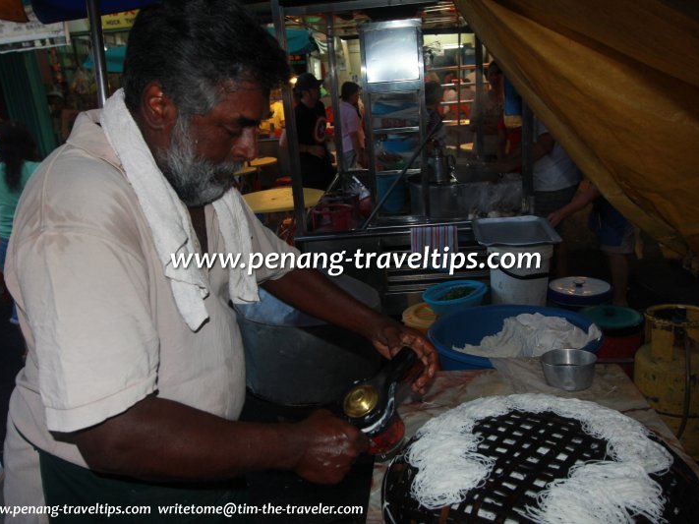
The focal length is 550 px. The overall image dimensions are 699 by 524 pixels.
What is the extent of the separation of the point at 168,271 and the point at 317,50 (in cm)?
1143

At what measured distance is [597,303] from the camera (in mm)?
3453

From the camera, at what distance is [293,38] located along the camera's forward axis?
9747mm

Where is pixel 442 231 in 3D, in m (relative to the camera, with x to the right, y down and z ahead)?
(0.75, -0.24, 4.38)

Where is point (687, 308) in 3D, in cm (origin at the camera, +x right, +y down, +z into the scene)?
(188, 26, 303)

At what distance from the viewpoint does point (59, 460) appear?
1.49 metres

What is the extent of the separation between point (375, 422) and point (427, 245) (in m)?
3.01

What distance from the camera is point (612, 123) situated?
66.8 inches

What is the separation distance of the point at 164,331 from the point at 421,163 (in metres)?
3.88

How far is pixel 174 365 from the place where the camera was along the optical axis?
146cm

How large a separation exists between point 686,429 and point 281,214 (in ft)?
18.3

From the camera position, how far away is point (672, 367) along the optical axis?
2877 mm

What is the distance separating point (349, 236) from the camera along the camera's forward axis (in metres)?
4.53

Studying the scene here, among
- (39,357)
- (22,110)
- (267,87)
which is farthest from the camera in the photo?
(22,110)

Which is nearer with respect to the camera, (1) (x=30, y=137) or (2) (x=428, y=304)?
(2) (x=428, y=304)

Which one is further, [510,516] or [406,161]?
[406,161]

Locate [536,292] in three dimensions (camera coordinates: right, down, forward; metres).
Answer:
(1.18, 0.19, 3.44)

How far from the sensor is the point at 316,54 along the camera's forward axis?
14073 mm

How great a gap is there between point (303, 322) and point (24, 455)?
7.07 feet

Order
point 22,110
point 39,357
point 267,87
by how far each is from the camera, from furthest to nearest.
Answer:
point 22,110 > point 267,87 > point 39,357

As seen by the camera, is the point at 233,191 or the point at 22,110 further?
the point at 22,110

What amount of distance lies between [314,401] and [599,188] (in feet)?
8.05

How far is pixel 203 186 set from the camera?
1.54 m
